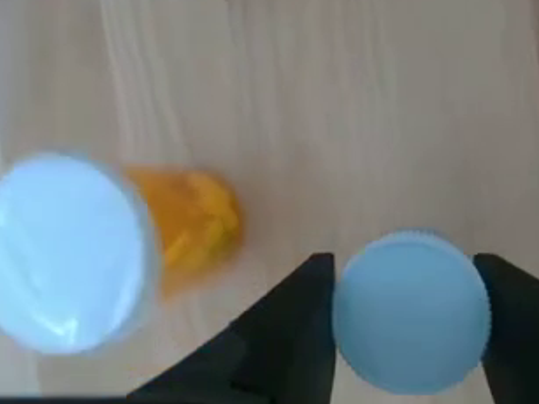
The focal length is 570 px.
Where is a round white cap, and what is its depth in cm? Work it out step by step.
Position in the image: (408, 311)
Opposite edges: (411, 230), (411, 394)
Size in pixels = 394 − 230 = 164 px
True size ≈ 2.6 cm
Depth = focal length × true size ÷ size in pixels = 570 × 2.6 ÷ 164 = 9.0 cm
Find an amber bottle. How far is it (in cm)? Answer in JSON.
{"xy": [79, 248], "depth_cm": 12.4}
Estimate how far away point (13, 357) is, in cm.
20.5
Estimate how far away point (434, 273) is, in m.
0.09
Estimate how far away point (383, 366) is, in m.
0.09
